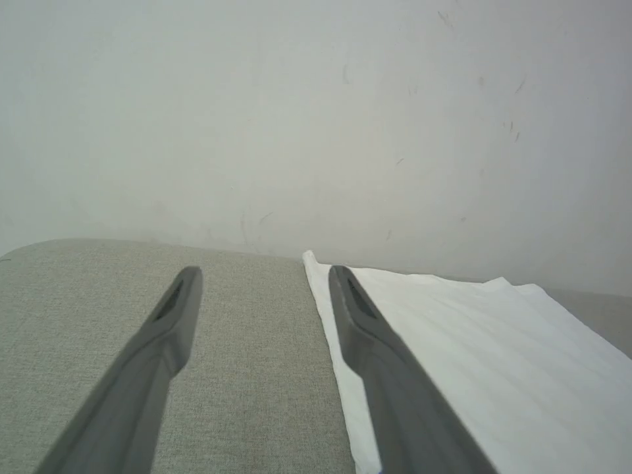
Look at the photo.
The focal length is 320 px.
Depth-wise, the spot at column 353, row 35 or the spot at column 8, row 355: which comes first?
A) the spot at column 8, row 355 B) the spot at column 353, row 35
A
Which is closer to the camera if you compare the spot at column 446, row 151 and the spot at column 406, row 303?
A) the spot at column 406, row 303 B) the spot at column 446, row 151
A
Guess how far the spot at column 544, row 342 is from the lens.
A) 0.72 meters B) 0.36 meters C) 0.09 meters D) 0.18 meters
B
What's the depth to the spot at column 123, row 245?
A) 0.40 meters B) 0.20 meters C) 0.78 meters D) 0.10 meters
A
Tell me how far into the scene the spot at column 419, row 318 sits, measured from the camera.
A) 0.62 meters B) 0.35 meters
B
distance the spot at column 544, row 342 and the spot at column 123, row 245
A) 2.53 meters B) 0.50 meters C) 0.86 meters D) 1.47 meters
B
